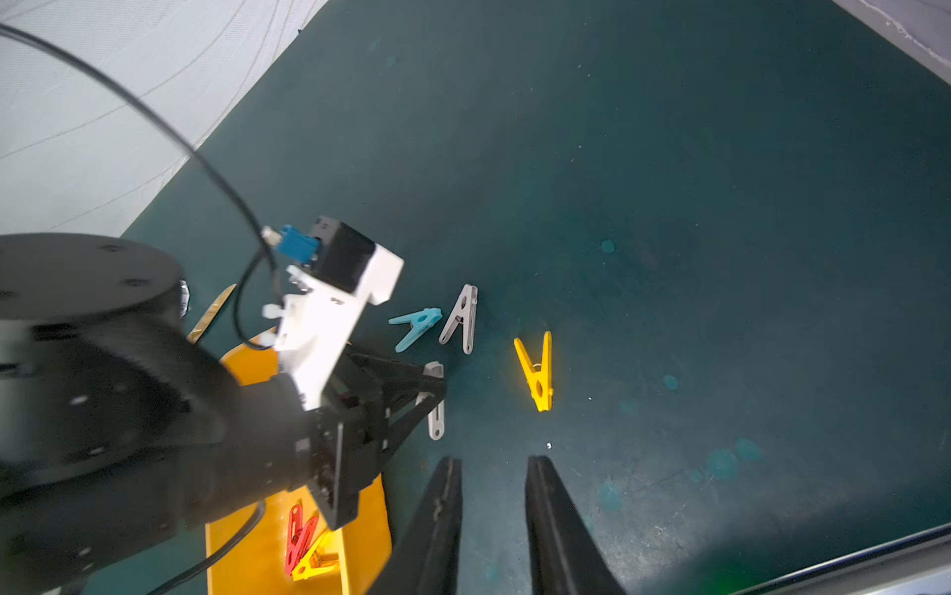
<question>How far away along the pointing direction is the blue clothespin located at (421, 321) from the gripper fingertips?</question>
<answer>Approx. 21.4 cm</answer>
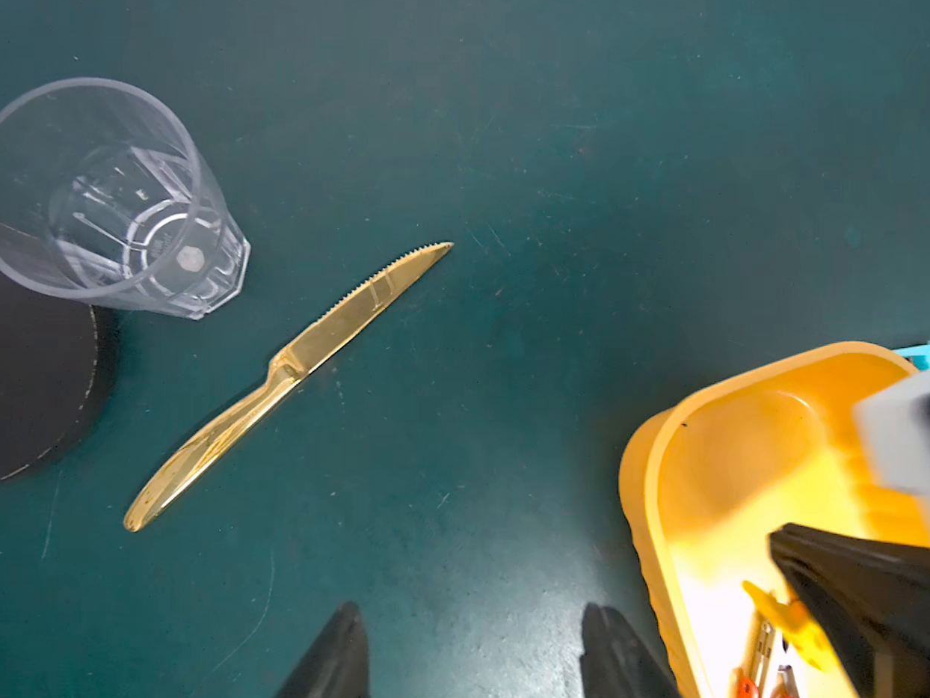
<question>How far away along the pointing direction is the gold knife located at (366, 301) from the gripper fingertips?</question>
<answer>Approx. 20.6 cm</answer>
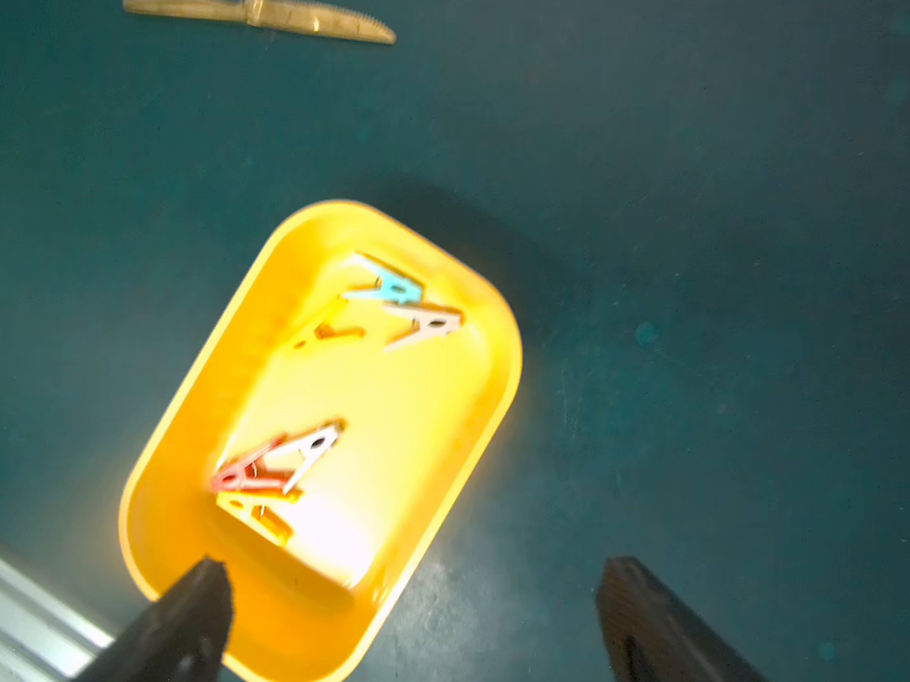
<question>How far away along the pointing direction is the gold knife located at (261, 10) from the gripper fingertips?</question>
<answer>Approx. 36.1 cm</answer>
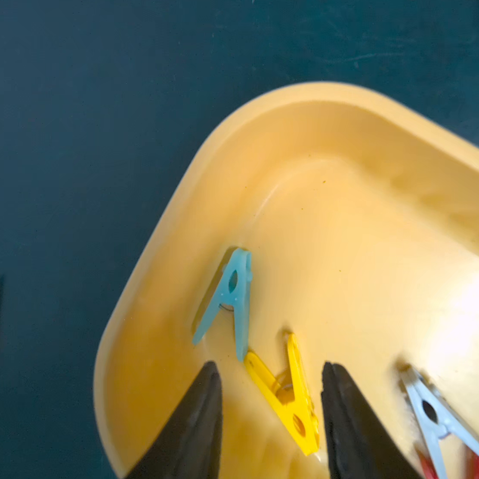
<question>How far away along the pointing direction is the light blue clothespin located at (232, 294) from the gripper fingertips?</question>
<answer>Approx. 6.0 cm</answer>
